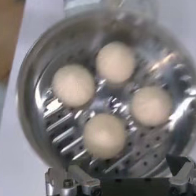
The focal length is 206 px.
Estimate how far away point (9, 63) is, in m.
1.302
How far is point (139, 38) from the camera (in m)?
0.402
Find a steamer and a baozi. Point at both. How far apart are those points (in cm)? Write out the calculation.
Steamer: at (185, 132), depth: about 35.3 cm
Baozi: at (115, 61), depth: about 37.4 cm
Difference in the image plane: about 17.5 cm
Depth difference = 37.4 - 35.3 = 2.1 cm
Total distance = sqrt(difference in the image plane^2 + depth difference^2) = sqrt(17.5^2 + 2.1^2) = 17.6 cm
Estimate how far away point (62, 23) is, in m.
0.340
